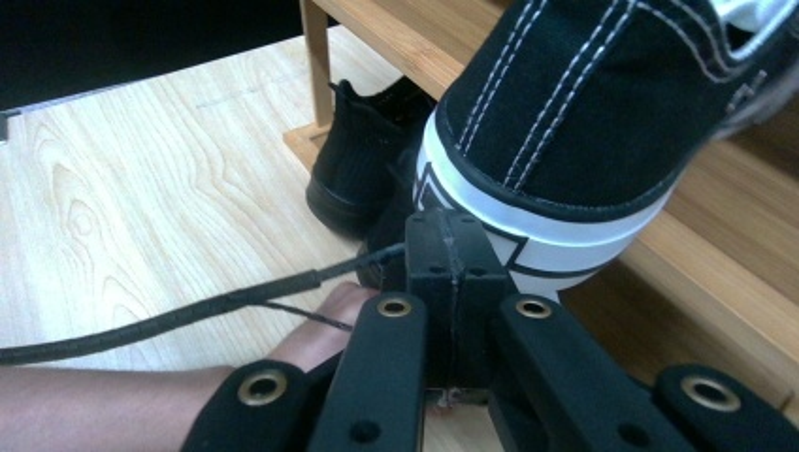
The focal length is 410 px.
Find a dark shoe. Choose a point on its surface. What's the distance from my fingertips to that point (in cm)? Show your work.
Where the fingertips would meet: at (431, 249), depth ≈ 11.2 cm
Dark shoe: at (351, 187), depth ≈ 31.1 cm
Ahead = object depth - fingertip depth = 31.1 - 11.2 = 19.9 cm
Right of the fingertips ≈ -4.5 cm
Down from the fingertips ≈ -3.5 cm
Straight-line distance = √(ahead² + right² + down²) = √(19.9² + (-4.5)² + (-3.5)²) = 20.7 cm
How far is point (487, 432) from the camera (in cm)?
27.3
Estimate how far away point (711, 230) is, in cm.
14.8
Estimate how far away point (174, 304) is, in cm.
31.3
